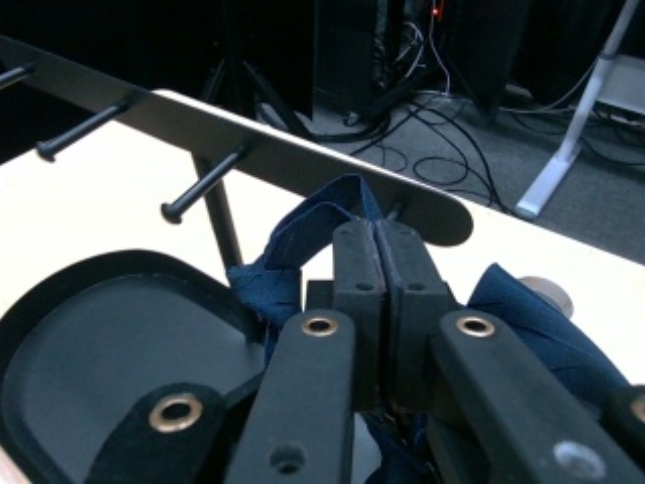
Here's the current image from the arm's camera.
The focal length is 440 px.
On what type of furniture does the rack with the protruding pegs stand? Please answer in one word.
Table
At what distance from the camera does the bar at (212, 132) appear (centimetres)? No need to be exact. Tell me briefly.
Relative to the camera, the bar at (212, 132) sits at a depth of 18cm.
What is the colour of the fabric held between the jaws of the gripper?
The fabric is dark blue.
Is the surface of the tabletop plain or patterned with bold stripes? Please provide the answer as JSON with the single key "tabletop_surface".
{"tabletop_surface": "plain"}
